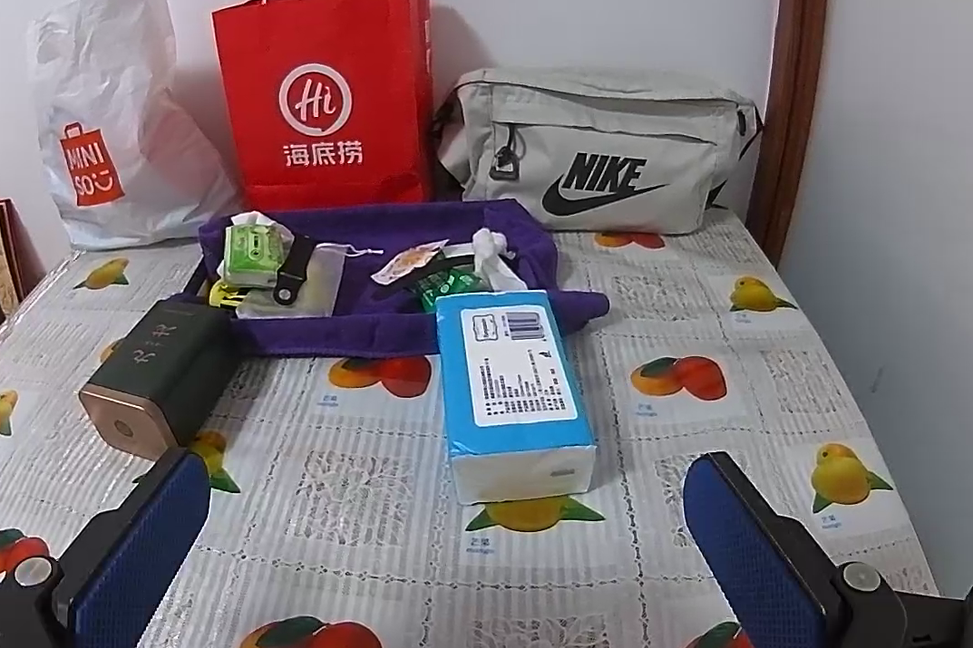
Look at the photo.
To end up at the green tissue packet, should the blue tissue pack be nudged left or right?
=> Left
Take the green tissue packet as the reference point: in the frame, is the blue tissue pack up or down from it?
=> Down
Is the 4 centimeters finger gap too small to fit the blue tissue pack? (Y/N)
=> Y
